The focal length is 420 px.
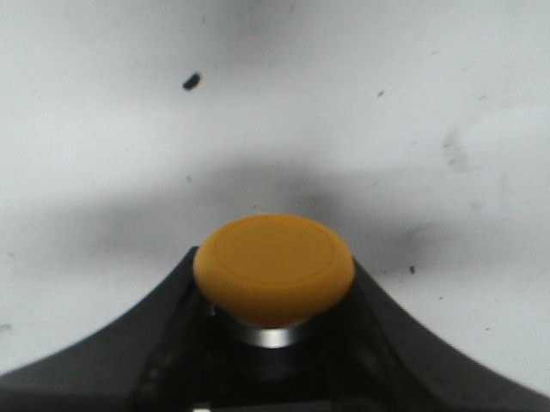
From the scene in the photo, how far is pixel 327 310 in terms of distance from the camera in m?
0.10

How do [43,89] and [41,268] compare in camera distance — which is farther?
[41,268]

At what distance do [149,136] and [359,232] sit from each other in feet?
0.26

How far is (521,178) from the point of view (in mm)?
148

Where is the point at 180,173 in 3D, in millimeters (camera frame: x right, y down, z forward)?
(-31, -4, 139)

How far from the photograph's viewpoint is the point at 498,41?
131 millimetres

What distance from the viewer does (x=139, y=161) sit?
0.448 feet

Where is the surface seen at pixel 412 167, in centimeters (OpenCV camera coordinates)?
(4.7, -0.7, 14.4)

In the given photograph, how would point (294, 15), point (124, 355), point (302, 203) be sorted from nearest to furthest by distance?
point (124, 355) < point (294, 15) < point (302, 203)

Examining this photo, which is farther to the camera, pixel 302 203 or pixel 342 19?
pixel 302 203

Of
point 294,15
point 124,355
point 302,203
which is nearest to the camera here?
point 124,355

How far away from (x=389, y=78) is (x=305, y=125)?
0.098 ft

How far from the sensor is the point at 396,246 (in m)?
0.15

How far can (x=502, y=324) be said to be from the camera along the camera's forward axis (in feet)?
0.55

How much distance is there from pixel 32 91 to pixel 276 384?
0.11 meters

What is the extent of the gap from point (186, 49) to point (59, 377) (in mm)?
95

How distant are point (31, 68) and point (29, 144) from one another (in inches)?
0.93

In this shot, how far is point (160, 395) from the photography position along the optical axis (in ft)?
0.21

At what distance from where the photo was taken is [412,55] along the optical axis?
5.15 inches

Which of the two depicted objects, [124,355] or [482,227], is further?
[482,227]

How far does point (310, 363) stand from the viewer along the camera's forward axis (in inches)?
3.84

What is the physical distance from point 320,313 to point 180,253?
0.07 meters

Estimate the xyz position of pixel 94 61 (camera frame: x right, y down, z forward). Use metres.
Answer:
(-0.053, -0.037, 0.125)
